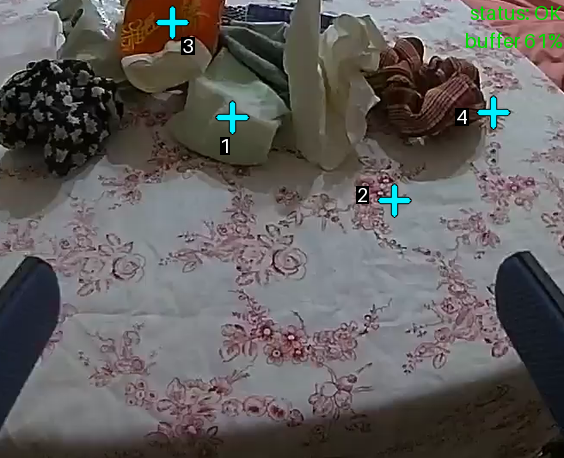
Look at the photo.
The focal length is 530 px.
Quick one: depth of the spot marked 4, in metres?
The camera is 0.332 m from the spot marked 4.
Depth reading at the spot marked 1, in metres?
0.292 m.
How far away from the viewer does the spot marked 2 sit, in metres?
Around 0.274 m.
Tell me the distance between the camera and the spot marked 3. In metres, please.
I'd estimate 0.306 m.
